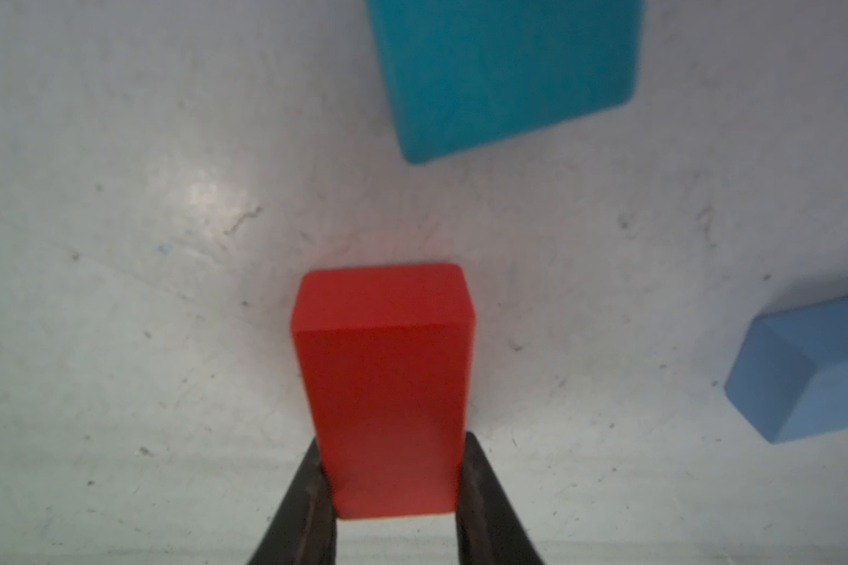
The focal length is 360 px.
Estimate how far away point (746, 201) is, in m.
0.069
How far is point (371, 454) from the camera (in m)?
0.073
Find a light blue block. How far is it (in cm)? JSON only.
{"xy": [810, 383], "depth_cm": 7.9}
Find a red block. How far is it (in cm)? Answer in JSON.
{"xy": [383, 324], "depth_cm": 5.7}
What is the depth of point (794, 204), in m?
0.070
